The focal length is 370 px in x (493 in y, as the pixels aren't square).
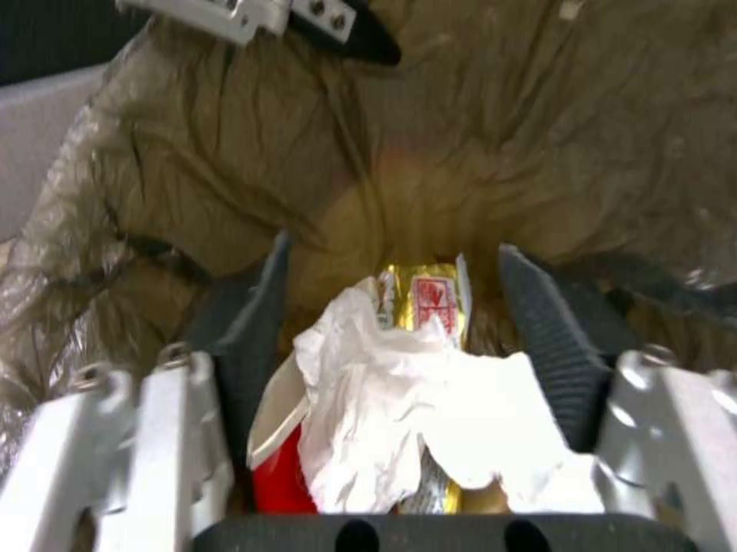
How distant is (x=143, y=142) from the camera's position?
6.06 inches

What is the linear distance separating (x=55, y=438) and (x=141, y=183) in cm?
11.6

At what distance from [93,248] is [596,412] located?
17.2 centimetres

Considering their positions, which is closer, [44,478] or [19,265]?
[44,478]

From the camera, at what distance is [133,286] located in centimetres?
16.4

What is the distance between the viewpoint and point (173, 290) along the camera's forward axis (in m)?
0.18

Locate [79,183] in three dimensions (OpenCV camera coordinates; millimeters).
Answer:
(-104, -25, 133)

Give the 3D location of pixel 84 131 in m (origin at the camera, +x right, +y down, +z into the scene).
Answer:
(-0.103, -0.040, 0.134)

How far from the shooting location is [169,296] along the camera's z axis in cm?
18.1

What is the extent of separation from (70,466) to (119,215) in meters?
0.11

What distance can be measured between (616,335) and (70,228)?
0.17 meters

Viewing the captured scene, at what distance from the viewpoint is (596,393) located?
0.281 feet

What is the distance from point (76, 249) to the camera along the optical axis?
0.14 m

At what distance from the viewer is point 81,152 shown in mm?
133

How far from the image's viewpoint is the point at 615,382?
0.269 ft

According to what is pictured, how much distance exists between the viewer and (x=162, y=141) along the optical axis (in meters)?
0.16

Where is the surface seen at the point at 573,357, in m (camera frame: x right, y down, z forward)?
(0.050, 0.015, 0.092)

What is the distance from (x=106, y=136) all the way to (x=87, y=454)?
109 mm
